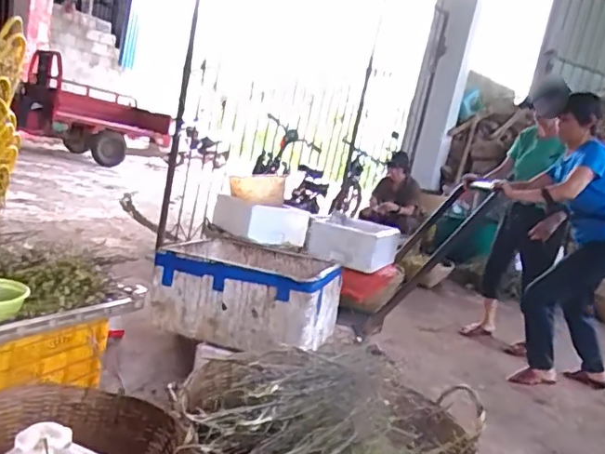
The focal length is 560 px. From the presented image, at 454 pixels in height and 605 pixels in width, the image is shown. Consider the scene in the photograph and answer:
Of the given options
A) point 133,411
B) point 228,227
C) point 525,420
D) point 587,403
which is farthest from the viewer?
point 228,227

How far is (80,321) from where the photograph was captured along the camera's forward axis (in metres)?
1.409

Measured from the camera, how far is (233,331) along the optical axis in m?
1.726

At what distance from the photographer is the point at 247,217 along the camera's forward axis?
2528mm

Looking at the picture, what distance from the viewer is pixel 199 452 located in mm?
792

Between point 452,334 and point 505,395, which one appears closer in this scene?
point 505,395

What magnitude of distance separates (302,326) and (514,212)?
1.561m

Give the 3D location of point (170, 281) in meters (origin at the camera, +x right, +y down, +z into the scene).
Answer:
(-0.440, 0.181, 1.839)

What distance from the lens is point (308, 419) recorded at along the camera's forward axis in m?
0.841

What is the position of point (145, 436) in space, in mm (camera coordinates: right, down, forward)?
(-371, 495, 1301)

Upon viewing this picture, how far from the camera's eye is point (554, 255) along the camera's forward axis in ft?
8.362

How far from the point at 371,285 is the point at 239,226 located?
71.4 cm

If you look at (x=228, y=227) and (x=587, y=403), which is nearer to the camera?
(x=587, y=403)

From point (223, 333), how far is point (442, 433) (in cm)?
96.4

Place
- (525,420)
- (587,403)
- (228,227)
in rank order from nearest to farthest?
1. (525,420)
2. (587,403)
3. (228,227)

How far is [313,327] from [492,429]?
655 mm

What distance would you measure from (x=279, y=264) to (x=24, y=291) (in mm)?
927

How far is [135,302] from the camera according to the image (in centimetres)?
154.7

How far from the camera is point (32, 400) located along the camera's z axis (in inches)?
50.39

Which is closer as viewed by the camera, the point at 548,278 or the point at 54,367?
the point at 54,367

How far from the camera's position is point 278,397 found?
0.835 m

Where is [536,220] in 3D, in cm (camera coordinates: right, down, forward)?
(106.5, -3.2, 257.4)

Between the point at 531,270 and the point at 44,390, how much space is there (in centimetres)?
216.1
